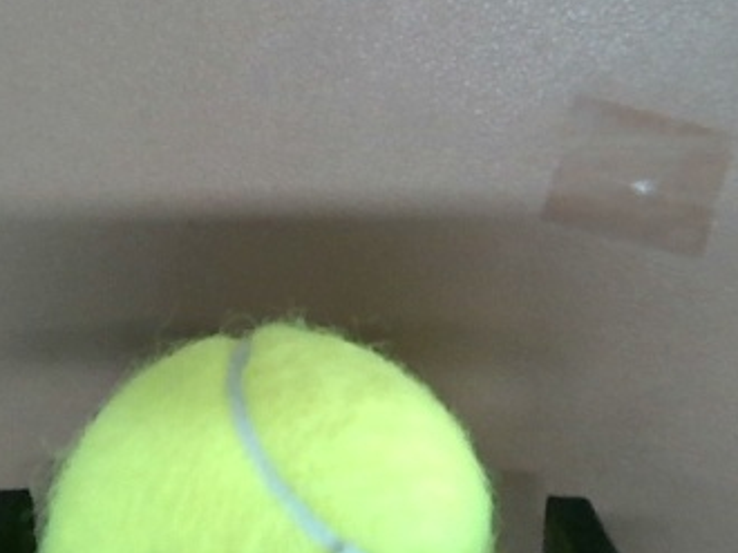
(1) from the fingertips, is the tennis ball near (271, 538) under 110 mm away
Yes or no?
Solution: Yes
